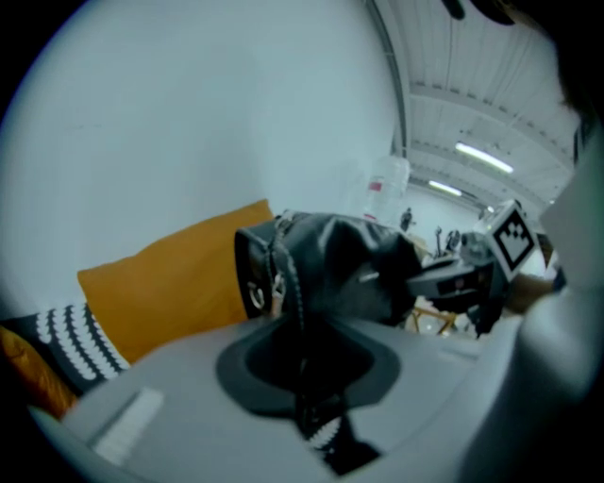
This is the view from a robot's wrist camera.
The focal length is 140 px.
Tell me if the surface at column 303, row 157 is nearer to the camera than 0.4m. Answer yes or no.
no
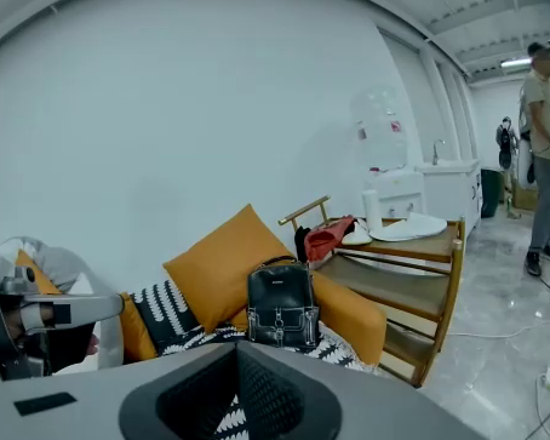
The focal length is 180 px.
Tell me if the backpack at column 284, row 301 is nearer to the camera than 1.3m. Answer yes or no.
yes
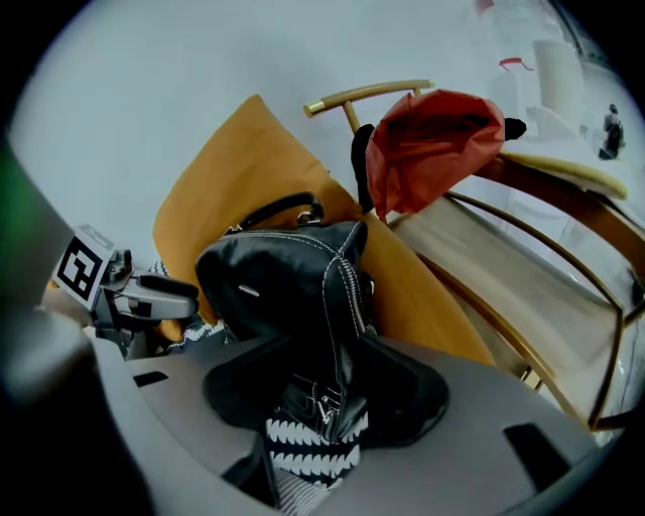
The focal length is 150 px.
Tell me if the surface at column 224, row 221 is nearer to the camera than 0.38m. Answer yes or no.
yes
